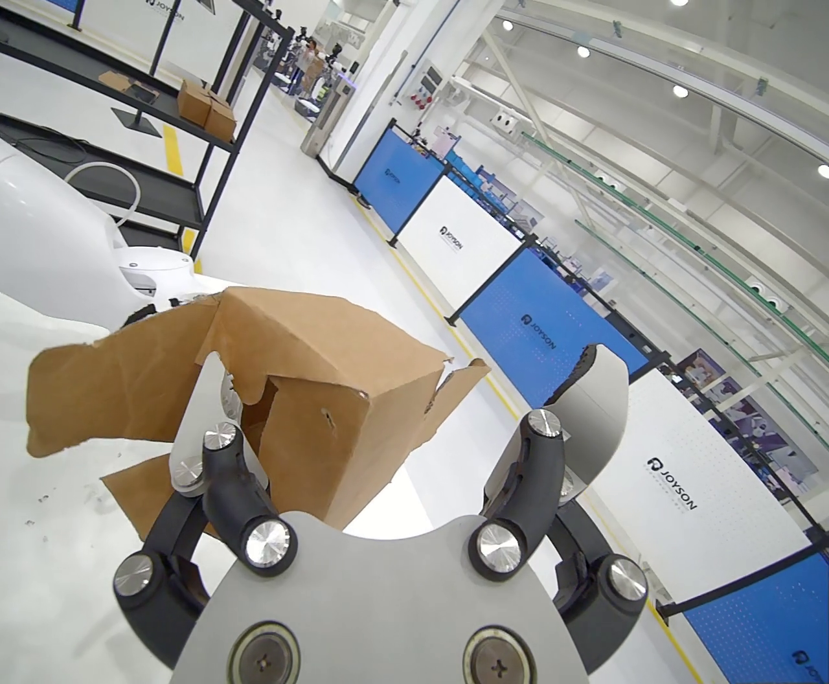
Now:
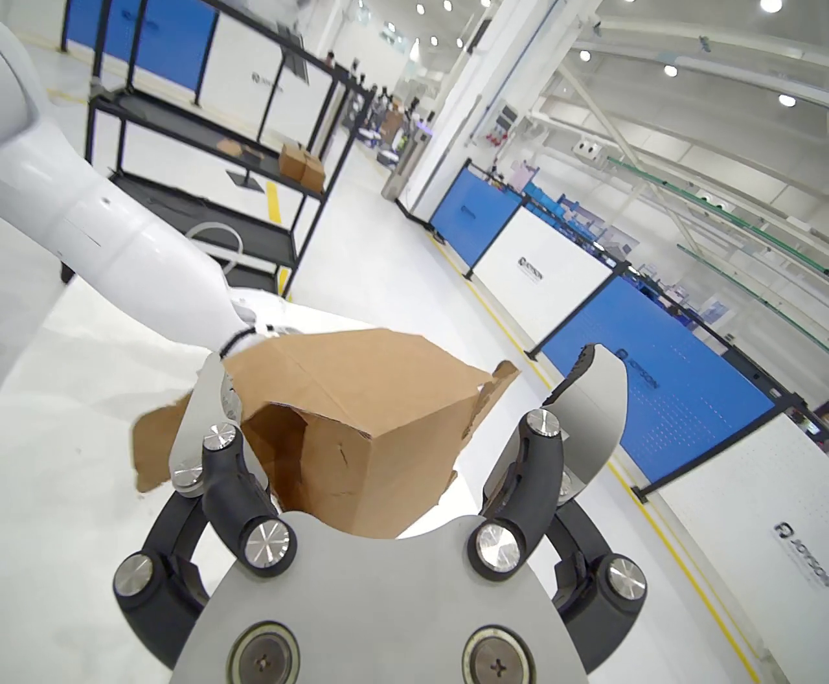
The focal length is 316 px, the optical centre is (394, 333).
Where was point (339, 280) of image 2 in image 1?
[253, 244]
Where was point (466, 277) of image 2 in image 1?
[390, 244]
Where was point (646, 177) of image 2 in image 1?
[553, 155]
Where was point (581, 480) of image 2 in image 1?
on the gripper
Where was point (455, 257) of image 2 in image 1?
[380, 223]
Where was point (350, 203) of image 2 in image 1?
[265, 156]
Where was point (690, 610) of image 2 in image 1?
hidden
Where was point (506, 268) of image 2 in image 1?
[429, 236]
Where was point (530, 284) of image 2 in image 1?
[450, 253]
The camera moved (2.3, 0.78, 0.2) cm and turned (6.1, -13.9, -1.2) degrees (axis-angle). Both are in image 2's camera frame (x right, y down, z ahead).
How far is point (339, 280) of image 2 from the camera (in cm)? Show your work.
Match in image 1: (253, 244)
Lens distortion: small
Corrected for the turn = (253, 244) rotated by (-6.1, 13.9, 1.2) degrees = (341, 283)
Disparity in y = 283 - 280 = 3 px, too small to triangulate
Depth ~ 210.8 cm
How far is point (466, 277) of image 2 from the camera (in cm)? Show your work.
Match in image 1: (390, 244)
Lens distortion: small
Corrected for the turn = (390, 244) rotated by (-6.1, 13.9, 1.2) degrees = (469, 278)
Disparity in x = 469 - 466 = 3 px, too small to triangulate
Depth ~ 347.2 cm
